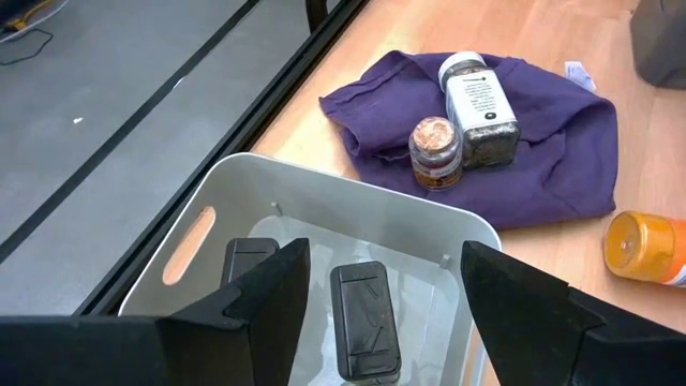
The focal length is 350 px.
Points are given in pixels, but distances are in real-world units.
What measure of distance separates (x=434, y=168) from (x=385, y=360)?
152 mm

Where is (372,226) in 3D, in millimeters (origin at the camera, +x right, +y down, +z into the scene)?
(19, 22, 261)

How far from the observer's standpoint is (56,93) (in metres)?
1.736

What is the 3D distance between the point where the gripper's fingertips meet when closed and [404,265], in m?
0.171

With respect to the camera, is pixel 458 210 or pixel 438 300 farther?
pixel 438 300

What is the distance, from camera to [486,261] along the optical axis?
0.291ft

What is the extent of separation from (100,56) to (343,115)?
2.121 m

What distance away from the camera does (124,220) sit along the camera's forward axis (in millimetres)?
1308

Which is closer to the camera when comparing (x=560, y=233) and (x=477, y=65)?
(x=560, y=233)

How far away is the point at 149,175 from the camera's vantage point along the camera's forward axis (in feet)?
4.617

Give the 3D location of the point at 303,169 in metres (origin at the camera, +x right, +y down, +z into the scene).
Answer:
(-0.029, -0.018, 0.234)

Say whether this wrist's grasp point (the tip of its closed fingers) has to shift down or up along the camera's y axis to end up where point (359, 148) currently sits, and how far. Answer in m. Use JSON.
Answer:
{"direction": "up", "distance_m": 0.061}

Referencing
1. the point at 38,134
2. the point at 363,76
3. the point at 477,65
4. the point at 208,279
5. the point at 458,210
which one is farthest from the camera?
the point at 38,134

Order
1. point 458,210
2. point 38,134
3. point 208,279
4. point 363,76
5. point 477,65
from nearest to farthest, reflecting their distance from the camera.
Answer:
point 458,210, point 208,279, point 477,65, point 363,76, point 38,134

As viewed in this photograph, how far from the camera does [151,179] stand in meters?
1.393

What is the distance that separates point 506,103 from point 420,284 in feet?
0.530

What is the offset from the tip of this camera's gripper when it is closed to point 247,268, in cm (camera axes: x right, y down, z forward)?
(-6.6, 2.2, 8.7)

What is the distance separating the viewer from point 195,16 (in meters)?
1.968

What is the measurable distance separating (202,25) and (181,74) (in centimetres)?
40.4

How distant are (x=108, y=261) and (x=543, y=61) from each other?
141.4cm

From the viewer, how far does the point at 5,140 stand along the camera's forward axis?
1.597m

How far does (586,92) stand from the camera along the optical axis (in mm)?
312

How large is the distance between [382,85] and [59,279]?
141.3 centimetres

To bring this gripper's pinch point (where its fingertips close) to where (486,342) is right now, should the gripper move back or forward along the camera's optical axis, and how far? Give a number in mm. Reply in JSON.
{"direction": "back", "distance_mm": 19}

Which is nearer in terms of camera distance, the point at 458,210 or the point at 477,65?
the point at 458,210

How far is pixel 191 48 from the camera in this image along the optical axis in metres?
1.817

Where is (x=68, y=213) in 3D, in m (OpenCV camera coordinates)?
(-1.097, 0.067, 1.354)
